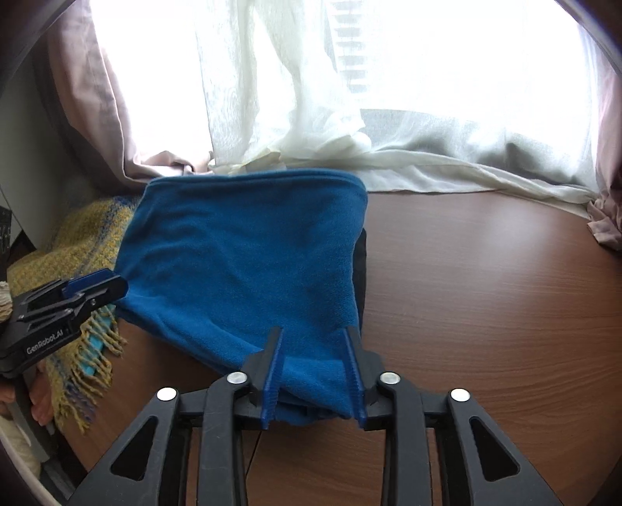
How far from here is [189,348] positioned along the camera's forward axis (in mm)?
132

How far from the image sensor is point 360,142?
0.396 metres

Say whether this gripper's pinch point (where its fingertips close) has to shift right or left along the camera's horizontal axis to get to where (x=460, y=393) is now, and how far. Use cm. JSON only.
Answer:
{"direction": "right", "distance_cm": 4.8}

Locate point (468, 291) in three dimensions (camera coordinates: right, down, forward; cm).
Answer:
(17.0, 2.8, 22.6)

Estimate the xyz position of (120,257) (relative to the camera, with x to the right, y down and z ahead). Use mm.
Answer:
(-201, -9, 186)

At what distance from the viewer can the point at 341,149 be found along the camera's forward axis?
39.0cm

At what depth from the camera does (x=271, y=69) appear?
0.999 ft

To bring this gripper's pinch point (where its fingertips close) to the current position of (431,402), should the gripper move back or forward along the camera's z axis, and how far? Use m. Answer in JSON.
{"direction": "back", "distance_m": 0.065}

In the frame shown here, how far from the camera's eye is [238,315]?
6.12 inches

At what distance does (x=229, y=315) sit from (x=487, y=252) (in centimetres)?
30.8

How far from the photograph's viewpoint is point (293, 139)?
40.3 centimetres

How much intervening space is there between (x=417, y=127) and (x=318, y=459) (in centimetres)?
52.8

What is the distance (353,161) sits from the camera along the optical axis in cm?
41.6

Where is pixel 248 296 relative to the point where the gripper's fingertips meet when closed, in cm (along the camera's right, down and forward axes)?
(-4.8, -1.6, 3.4)

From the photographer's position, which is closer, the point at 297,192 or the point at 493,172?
the point at 297,192

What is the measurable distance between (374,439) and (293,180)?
0.733ft

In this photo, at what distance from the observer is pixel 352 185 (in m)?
0.189

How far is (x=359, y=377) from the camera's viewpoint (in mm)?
75

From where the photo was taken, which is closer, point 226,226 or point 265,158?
point 226,226

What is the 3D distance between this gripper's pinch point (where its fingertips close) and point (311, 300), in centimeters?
2.9

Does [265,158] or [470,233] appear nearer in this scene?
[470,233]

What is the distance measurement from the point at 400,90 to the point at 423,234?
11.32 inches

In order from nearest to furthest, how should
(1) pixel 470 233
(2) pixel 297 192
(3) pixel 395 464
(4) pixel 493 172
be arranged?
1. (3) pixel 395 464
2. (2) pixel 297 192
3. (1) pixel 470 233
4. (4) pixel 493 172

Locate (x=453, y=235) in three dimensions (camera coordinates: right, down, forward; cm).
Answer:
(18.7, -4.3, 28.4)

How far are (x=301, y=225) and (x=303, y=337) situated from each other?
3.27 inches

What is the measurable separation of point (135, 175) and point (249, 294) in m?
0.454

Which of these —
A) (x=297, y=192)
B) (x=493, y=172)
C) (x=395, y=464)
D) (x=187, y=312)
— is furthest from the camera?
(x=493, y=172)
